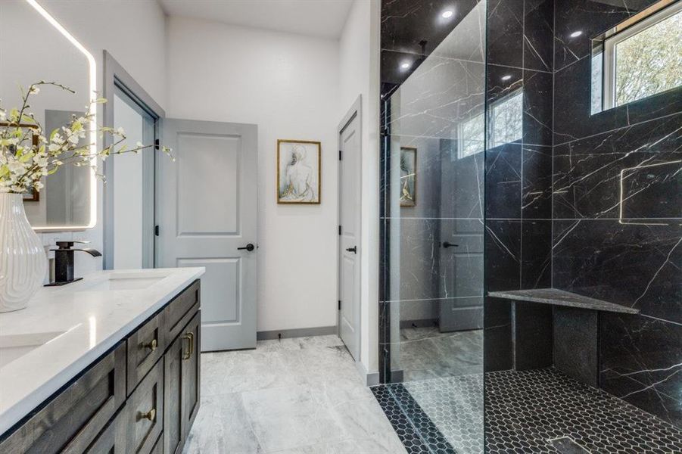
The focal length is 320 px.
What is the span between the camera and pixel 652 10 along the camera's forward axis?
1.93m

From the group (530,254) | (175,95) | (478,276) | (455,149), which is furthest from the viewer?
(175,95)

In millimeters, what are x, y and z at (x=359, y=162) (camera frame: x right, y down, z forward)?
(143, -509, 2529)

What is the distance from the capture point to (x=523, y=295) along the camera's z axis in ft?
7.61

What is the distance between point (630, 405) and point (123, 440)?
8.82ft

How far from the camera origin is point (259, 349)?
116 inches

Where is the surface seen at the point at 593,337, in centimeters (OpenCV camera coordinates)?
(173, 75, 220)

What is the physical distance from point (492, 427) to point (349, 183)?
6.67 feet

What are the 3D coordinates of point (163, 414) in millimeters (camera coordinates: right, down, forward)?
(-664, 703, 1205)

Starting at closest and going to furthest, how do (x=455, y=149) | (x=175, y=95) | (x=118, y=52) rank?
(x=455, y=149) < (x=118, y=52) < (x=175, y=95)

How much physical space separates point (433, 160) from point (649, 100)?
4.47ft

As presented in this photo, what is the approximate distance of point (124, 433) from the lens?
0.87m

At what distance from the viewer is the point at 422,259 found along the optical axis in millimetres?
1964

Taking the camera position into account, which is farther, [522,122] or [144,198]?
[144,198]

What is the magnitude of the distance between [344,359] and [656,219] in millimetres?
2335

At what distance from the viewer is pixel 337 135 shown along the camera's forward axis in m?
3.26

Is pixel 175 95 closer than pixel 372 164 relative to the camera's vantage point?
No

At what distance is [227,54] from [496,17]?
235 cm

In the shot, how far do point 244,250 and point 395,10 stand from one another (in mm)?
2256

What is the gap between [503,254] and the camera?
2359 mm

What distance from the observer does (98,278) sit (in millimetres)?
1595

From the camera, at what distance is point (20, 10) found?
127 centimetres

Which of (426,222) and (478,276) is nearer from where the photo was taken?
(478,276)
